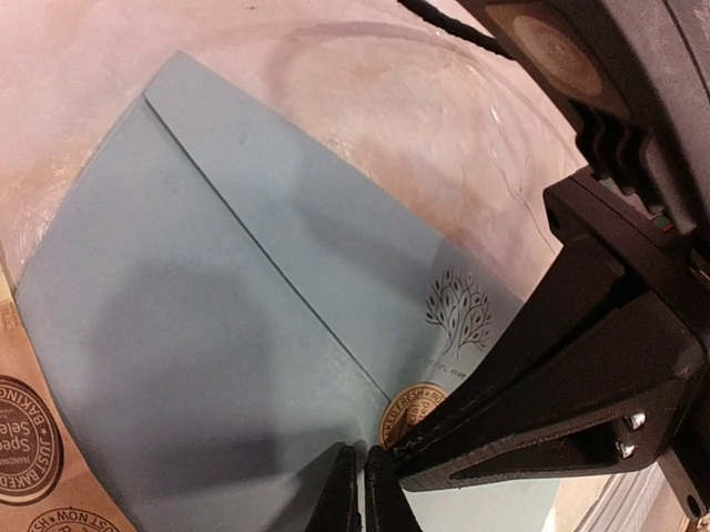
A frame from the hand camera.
farther target (point <527, 198>, point <95, 438>): point <527, 198>
point <151, 19> camera distance (centimeters): 7.9
point <456, 411> vs point <478, 126> farther: point <478, 126>
measured depth of point <88, 110> (centimeters): 7.0
